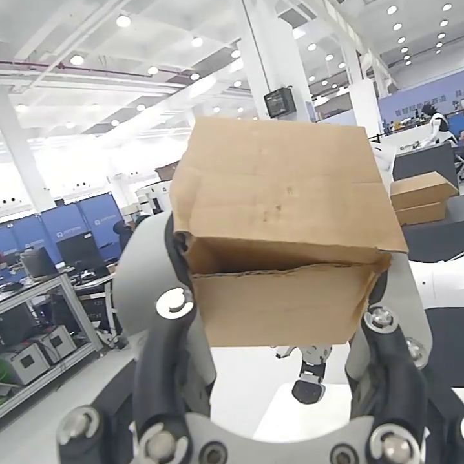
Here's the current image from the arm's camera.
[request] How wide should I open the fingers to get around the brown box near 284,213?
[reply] My estimate is 2.9 inches.
